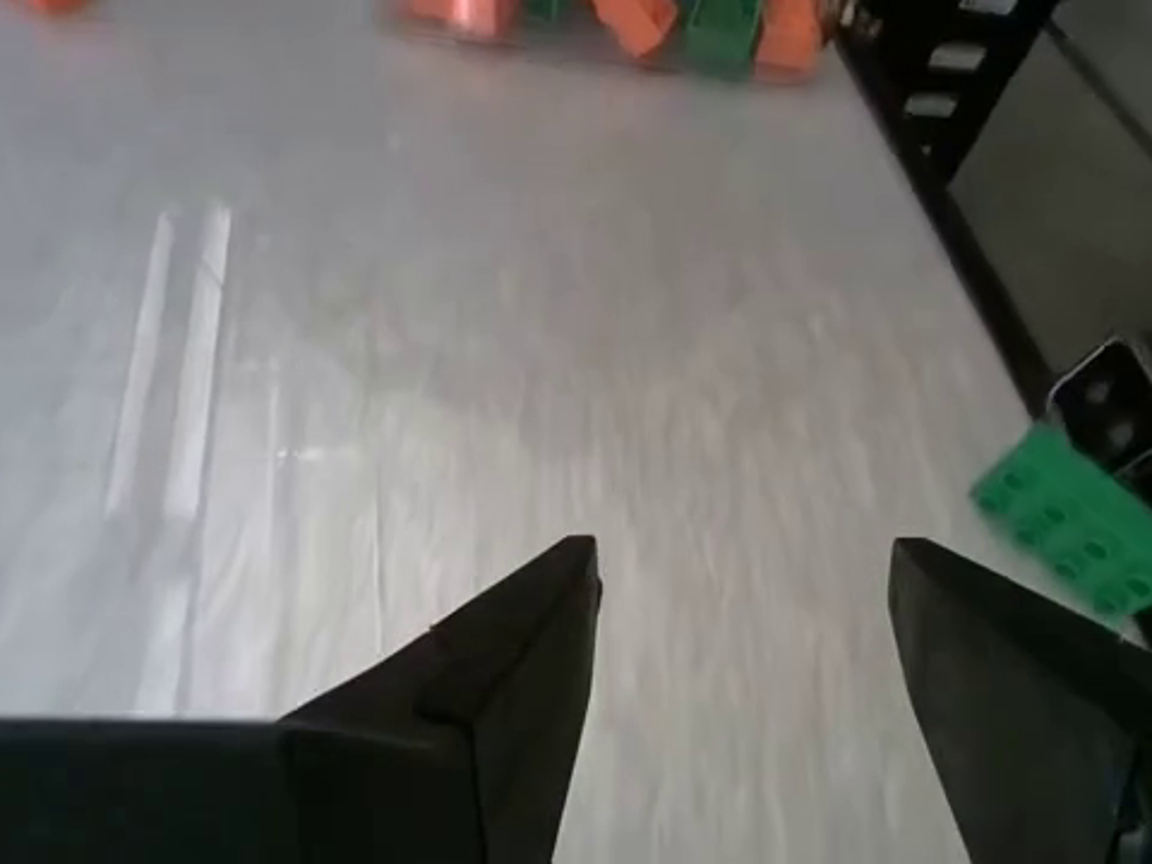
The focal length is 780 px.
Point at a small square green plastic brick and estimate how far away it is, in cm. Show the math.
Pixel: (1052, 500)
Edge pixels: (1052, 567), (1120, 486)
Span in the image = sqrt((1120 - 1052)^2 + (567 - 486)^2) = 106 px
Physical span ≈ 3.5 cm
Distance = focal length * physical span / span in the image = 780 * 3.5 / 106 = 25.8 cm
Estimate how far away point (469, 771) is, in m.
0.06
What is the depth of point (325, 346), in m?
0.27
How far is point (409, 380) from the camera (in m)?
0.27
